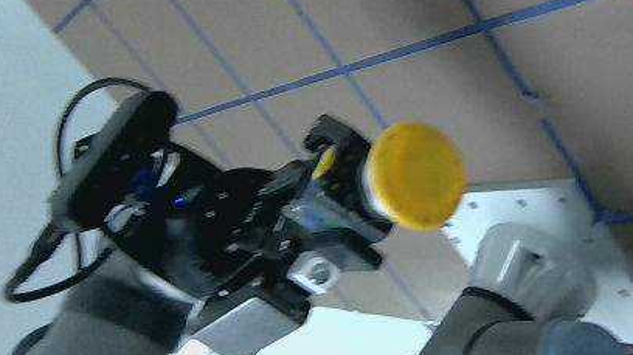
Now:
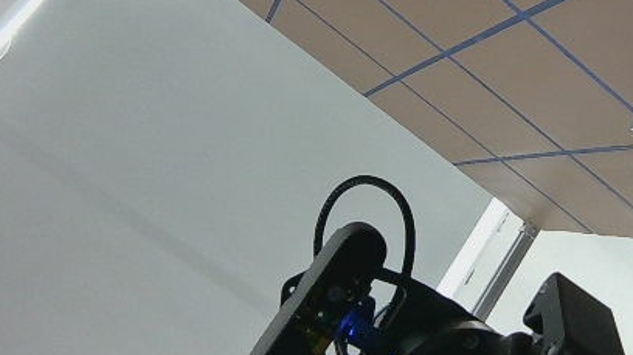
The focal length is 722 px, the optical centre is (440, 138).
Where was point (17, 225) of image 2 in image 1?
out of view
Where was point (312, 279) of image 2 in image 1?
moved
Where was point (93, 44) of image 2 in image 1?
out of view
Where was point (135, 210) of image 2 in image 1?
out of view
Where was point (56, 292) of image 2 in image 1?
out of view
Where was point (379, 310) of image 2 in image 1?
moved
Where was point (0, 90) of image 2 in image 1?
out of view
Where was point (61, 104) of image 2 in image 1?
out of view
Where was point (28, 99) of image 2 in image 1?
out of view
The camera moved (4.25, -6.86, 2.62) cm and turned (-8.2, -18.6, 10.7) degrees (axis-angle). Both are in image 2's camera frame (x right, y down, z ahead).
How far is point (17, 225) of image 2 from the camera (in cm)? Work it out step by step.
Match in image 1: out of view, so can't triangulate
Estimated depth ≈ 219.9 cm
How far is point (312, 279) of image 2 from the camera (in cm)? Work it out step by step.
Match in image 1: it moved, so can't triangulate
Estimated depth ≈ 31.9 cm
